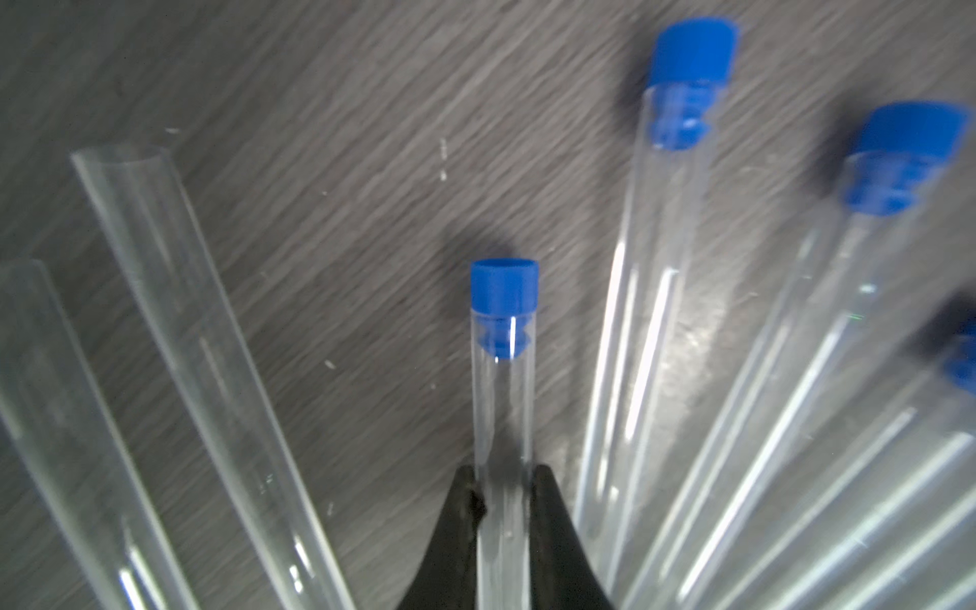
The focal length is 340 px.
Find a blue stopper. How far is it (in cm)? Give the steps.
Position in the image: (689, 72)
Edges: (649, 72), (717, 89)
Span in the image = √((717 − 649)² + (89 − 72)²) = 70 px
True span ≈ 1.4 cm
Depth = focal length × true span ÷ span in the image = 340 × 1.4 ÷ 70 = 6.8 cm
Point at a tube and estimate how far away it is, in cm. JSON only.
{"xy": [130, 179], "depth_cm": 8.2}
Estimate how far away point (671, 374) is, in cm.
9.4
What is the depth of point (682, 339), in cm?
9.2
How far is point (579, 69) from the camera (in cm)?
7.9
